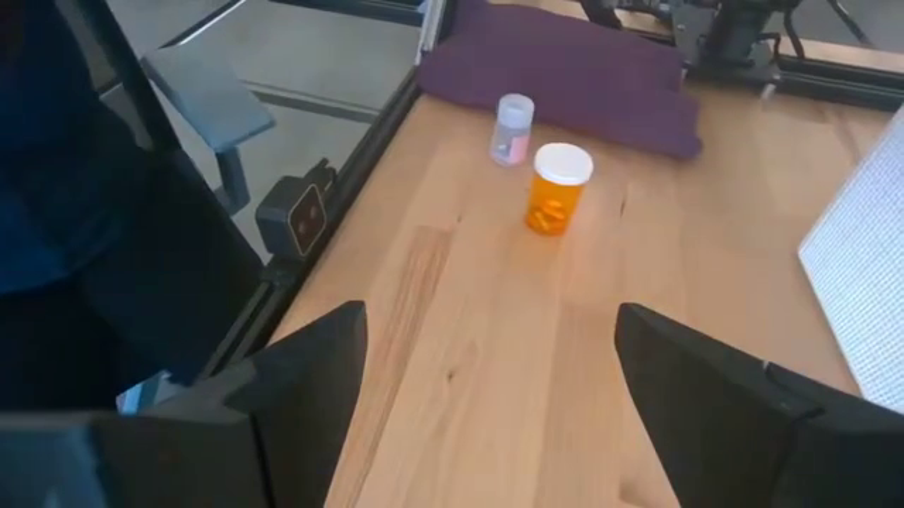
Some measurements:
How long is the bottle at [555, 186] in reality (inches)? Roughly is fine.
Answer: About 3 inches.
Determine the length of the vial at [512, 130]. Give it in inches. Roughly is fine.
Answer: About 3 inches.
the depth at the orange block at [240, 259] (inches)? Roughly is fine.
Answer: I don't see any orange block in this image.
